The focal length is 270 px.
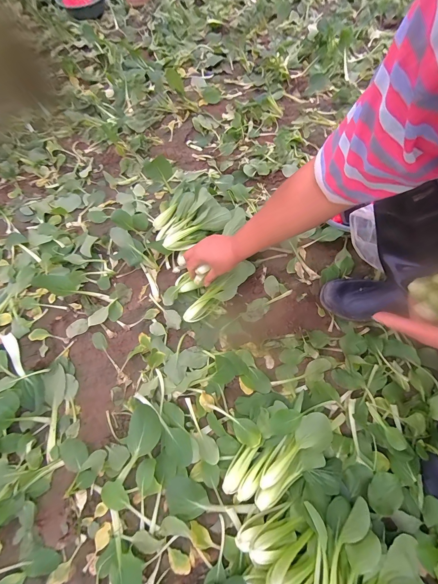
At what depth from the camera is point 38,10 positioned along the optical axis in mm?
1229

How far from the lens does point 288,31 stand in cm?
115.1

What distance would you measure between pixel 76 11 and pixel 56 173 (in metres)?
0.89

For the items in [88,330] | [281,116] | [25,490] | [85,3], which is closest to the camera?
[25,490]

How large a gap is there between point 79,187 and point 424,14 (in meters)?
0.86

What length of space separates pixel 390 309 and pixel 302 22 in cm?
135.3

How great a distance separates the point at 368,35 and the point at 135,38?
0.95 m

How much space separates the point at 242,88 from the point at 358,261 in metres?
0.75

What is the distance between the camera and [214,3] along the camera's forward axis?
125.7 cm

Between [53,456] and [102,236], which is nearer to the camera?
[53,456]

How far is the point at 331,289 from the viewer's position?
0.62 meters

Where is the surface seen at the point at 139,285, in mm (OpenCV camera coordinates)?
(-200, -17, 686)

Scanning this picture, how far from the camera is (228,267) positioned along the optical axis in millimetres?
538

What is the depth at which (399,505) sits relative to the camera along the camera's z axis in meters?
0.44

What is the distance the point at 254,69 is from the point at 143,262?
0.90 meters

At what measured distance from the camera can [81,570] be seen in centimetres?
46.9

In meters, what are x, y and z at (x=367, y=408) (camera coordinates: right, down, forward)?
(0.284, 0.223, 0.522)

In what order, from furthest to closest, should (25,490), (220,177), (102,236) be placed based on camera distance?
(220,177), (102,236), (25,490)

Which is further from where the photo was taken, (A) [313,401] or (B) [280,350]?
(B) [280,350]

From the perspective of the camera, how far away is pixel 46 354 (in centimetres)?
60.1

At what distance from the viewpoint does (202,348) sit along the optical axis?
58.8 cm

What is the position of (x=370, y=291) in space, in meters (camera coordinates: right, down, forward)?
(0.330, -0.001, 0.597)

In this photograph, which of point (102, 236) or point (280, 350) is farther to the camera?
point (102, 236)
